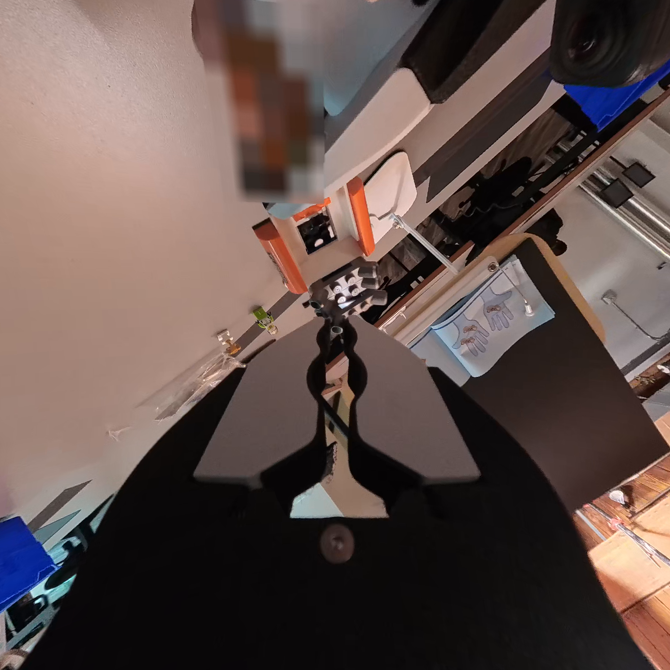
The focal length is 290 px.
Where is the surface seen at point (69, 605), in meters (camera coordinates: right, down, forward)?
(-0.042, 0.042, 0.045)

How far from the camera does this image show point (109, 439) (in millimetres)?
445

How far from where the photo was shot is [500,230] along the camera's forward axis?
1.652 meters

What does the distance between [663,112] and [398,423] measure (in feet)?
19.318

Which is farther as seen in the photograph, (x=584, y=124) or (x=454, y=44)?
(x=584, y=124)

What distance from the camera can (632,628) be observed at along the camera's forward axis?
2.167m

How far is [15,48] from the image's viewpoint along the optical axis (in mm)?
116

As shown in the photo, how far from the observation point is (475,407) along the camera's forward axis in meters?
0.081

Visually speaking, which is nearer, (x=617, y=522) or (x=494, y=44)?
(x=494, y=44)

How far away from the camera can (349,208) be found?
0.120m

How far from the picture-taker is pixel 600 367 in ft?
1.359

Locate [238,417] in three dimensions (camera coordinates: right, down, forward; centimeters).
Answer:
(-2.6, 2.2, 7.8)

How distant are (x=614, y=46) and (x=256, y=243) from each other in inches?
10.66

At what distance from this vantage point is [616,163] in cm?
384.5

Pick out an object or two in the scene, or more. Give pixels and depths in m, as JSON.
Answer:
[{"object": "larger white-and-orange lego assembly", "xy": [328, 233], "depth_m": 0.138}]

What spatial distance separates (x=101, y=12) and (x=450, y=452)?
21.0 cm

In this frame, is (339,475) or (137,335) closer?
(137,335)

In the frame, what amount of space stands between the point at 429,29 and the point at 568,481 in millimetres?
603
